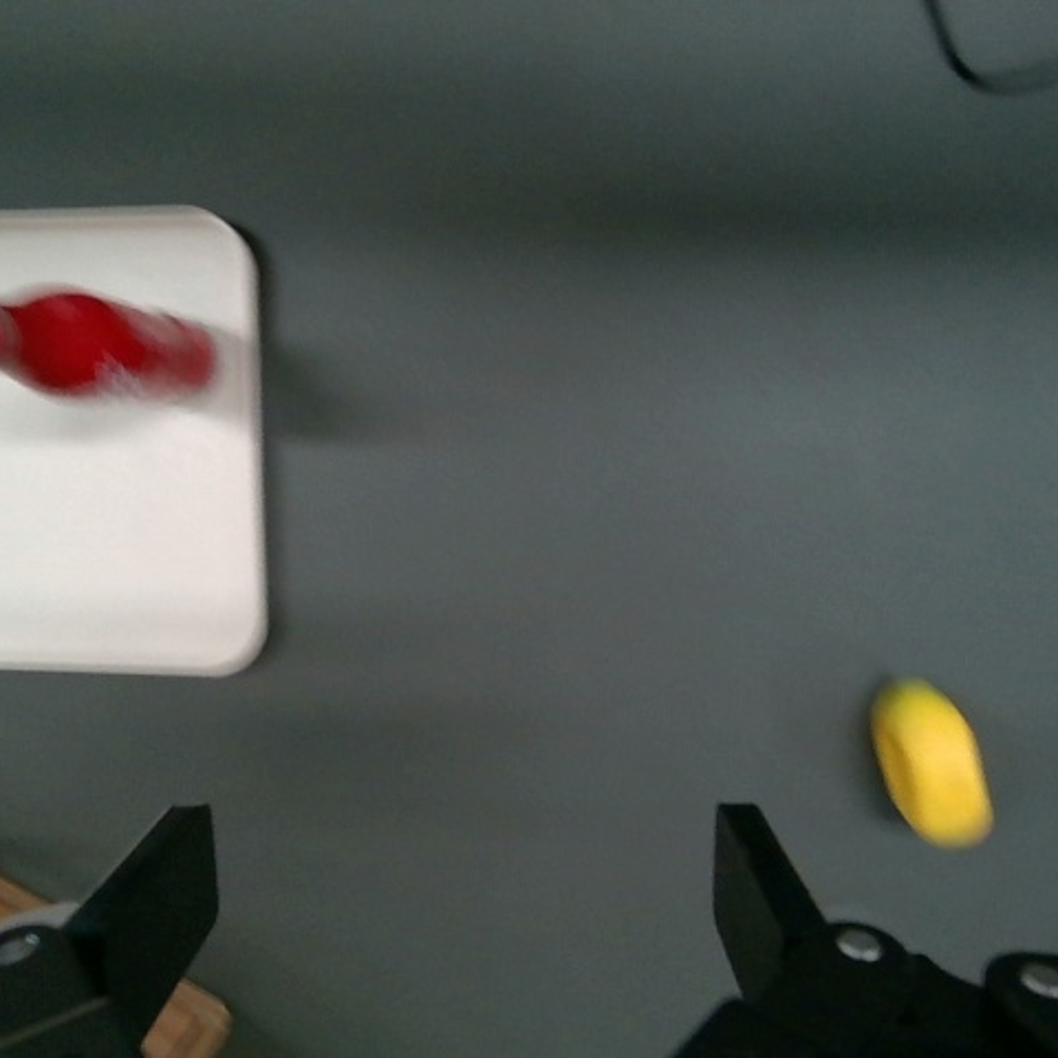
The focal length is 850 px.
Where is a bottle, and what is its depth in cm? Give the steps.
Pixel: (73, 342)
Endpoints: (57, 393), (59, 291)
Size in pixels = sqrt((59 - 57)^2 + (393 - 291)^2) = 102 px
Real size: about 4.6 cm
Distance from the camera = focal length * real size / size in pixels = 850 * 4.6 / 102 = 38.3 cm
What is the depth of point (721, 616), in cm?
49.6
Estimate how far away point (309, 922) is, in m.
0.530
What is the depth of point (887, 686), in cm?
49.5
